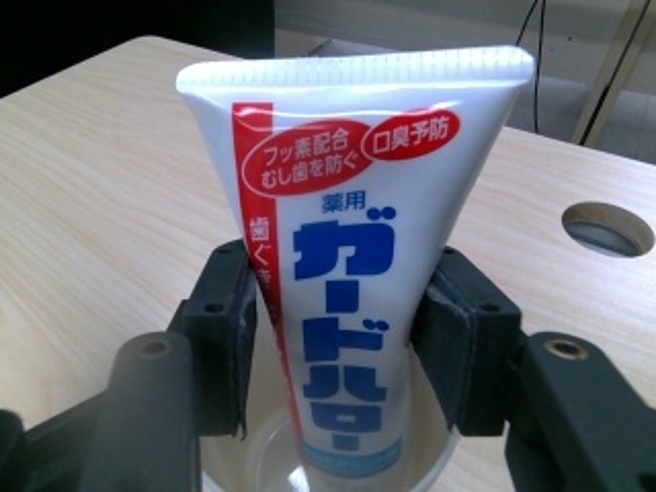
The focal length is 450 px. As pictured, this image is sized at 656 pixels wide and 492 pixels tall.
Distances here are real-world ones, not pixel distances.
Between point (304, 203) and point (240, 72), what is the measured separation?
0.076 ft

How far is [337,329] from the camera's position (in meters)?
0.086

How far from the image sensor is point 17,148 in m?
0.380

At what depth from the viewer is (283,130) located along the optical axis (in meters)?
0.068

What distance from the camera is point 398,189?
0.237ft

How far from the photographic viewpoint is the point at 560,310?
0.244m

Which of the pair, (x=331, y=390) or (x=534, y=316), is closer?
(x=331, y=390)

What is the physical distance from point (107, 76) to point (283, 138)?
501 mm

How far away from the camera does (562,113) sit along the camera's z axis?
135.5 cm

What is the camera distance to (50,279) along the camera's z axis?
0.268m

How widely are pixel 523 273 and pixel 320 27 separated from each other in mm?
1531

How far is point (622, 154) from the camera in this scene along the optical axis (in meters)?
1.379

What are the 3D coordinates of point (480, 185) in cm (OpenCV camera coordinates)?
(10.5, -4.2, 31.8)

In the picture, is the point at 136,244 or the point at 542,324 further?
the point at 136,244

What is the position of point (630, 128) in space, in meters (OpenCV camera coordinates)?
(0.850, -0.333, 1.321)

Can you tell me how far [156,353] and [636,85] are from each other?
1.463 m

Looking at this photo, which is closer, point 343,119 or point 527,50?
point 343,119

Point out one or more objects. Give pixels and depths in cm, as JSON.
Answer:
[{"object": "toothpaste tube", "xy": [351, 236], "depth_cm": 7.7}]
